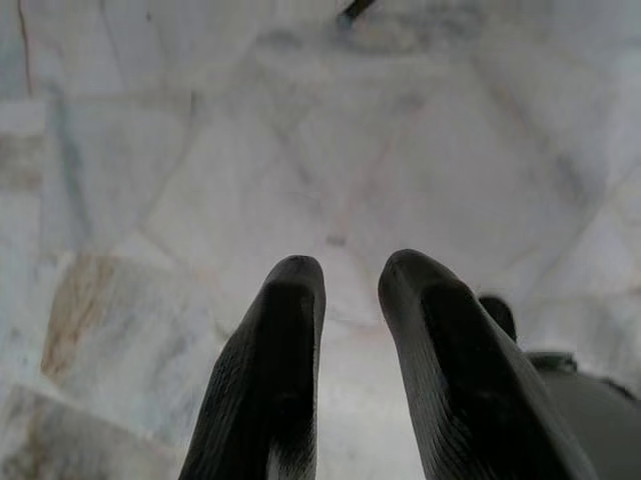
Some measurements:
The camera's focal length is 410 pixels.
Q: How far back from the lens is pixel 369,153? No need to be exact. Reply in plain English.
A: I'd say 0.68 metres.
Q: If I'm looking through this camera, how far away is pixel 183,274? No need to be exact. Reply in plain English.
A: Roughly 0.76 metres from the viewpoint.
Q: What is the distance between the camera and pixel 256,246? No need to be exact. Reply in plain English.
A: About 0.73 metres.
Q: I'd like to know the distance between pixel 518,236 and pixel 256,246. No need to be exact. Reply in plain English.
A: About 0.43 metres.
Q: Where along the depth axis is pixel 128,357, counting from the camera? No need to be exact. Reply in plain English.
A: Pixel 128,357 sits about 0.78 metres away.
